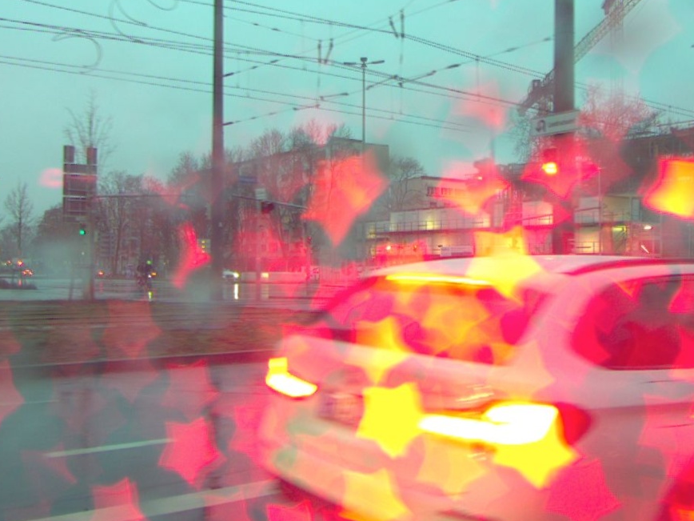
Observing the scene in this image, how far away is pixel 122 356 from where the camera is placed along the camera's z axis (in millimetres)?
9301

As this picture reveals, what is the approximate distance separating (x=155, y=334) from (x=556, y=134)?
32.4 feet

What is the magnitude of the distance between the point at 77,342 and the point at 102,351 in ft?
2.26

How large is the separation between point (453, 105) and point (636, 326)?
47.5ft

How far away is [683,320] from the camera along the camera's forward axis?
3599 mm

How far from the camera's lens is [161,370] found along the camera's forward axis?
9.47 metres

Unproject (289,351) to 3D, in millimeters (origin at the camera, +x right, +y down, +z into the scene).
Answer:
(-285, 417, 3774)

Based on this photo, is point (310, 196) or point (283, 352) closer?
point (283, 352)

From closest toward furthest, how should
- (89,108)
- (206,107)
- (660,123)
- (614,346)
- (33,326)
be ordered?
(614,346) → (33,326) → (660,123) → (89,108) → (206,107)

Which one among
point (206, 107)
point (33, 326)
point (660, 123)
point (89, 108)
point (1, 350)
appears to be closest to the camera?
point (1, 350)

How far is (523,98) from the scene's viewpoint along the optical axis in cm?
1733

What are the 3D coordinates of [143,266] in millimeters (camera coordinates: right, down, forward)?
(-12657, 419, 47686)

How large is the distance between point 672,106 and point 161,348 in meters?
11.5

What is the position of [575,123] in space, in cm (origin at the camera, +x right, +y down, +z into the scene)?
(448, -266, 1683)

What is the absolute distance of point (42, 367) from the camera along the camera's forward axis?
8.57m

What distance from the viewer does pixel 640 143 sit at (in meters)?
16.7

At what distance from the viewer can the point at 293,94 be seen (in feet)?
80.1

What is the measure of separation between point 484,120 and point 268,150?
904cm

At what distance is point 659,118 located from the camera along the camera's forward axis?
16539 millimetres

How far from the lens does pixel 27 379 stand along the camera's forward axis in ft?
27.6

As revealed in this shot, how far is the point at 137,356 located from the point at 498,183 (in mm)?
10354

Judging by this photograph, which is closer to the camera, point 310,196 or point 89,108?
point 89,108

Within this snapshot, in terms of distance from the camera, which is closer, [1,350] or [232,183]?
[1,350]
